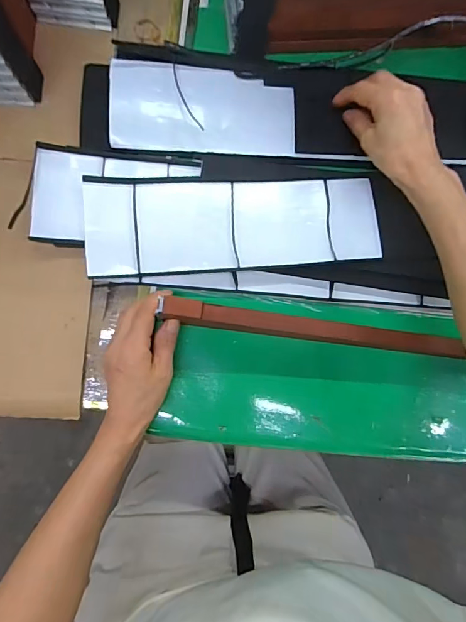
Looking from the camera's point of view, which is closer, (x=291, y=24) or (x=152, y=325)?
(x=152, y=325)

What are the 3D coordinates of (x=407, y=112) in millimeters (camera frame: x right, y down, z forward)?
(150, -171, 346)

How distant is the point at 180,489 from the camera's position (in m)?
0.534

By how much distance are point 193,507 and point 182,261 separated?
328 millimetres

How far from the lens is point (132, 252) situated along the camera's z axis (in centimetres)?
39.5

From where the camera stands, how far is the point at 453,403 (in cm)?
42.3

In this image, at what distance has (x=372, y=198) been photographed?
424 mm

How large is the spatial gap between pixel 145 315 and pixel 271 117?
25.5cm

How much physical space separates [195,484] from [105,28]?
560mm

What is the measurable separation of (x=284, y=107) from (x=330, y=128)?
0.054 meters

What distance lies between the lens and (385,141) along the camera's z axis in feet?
1.176

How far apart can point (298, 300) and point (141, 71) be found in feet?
0.961

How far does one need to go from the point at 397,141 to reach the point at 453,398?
0.267 m

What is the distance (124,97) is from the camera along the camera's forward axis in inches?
16.58

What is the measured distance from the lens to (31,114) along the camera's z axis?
1.397ft

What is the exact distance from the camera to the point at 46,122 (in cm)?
42.4

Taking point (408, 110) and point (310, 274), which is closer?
point (408, 110)

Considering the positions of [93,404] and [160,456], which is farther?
[160,456]

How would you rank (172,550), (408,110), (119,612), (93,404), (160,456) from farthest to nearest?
1. (160,456)
2. (172,550)
3. (119,612)
4. (93,404)
5. (408,110)

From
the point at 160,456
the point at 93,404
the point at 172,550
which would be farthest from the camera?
the point at 160,456

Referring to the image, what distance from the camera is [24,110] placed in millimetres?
425

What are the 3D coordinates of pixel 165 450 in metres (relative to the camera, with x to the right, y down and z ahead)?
(-0.098, 0.202, 0.586)

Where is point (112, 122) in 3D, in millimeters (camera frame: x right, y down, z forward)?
(-124, -194, 417)
